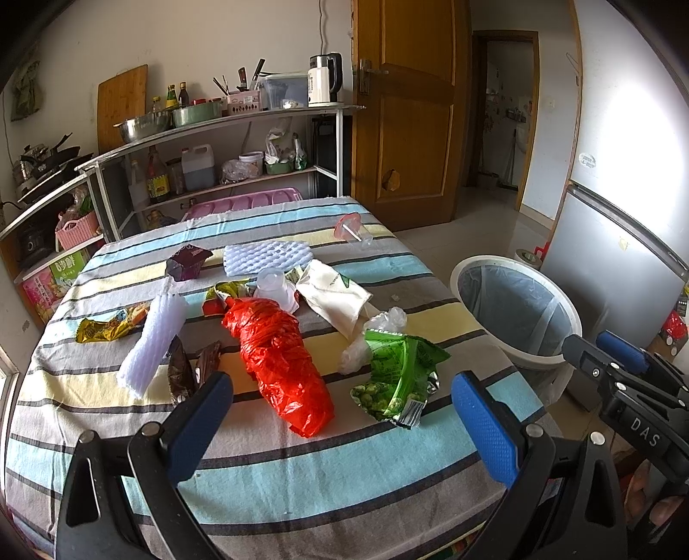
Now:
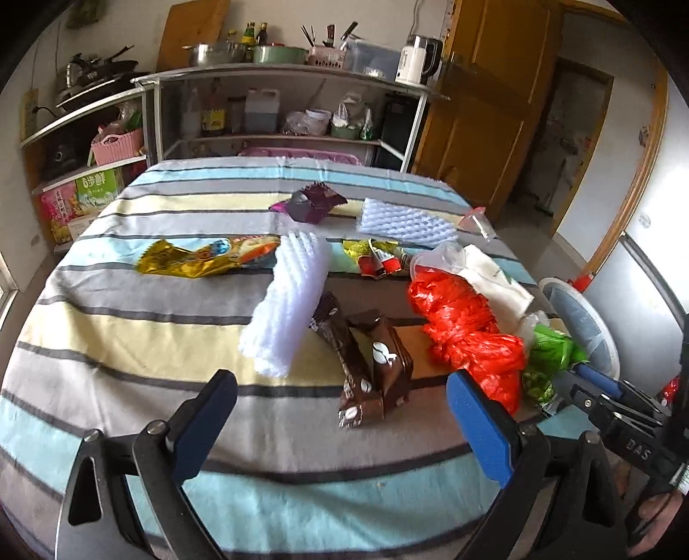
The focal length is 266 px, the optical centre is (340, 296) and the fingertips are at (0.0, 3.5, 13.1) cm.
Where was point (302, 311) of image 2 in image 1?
[149, 353]
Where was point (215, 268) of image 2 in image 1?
[121, 331]
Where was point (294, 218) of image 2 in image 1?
[176, 279]
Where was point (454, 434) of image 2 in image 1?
[263, 441]
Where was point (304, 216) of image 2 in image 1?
[181, 277]
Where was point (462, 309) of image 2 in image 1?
[250, 331]
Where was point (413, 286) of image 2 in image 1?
[225, 318]
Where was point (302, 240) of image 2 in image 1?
[161, 301]
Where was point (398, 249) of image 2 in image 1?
[242, 285]
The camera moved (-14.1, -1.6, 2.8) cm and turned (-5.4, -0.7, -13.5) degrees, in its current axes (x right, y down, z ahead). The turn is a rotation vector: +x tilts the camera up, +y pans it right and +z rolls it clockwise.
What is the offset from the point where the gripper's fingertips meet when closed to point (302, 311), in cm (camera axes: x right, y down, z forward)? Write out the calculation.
Match in image 1: (149, 353)
Lens distortion: too large to triangulate
Estimated depth ≈ 15.2 cm
Right of the camera = (x - centre x) × depth / focal length = (302 - 340) × 15.2 / 266 = -2.2 cm
Down from the camera = (y - centre y) × depth / focal length = (311 - 296) × 15.2 / 266 = 0.9 cm
From the fingertips = (right, down, depth) - fingertips = (-2.2, 0.9, 15.2) - (0.0, 3.5, 13.1) = (-2.2, -2.6, 2.1) cm
Between the fingers? no
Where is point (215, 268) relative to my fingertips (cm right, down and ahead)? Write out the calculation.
Match in image 1: (121, 331)
Lens distortion: too large to triangulate
Estimated depth ≈ 19.2 cm
Right of the camera ≈ -9.8 cm
Down from the camera ≈ -2.2 cm
From the fingertips = (right, down, depth) - fingertips = (-9.8, -2.2, 19.2) - (0.0, 3.5, 13.1) = (-9.8, -5.7, 6.1) cm
Between the fingers? no
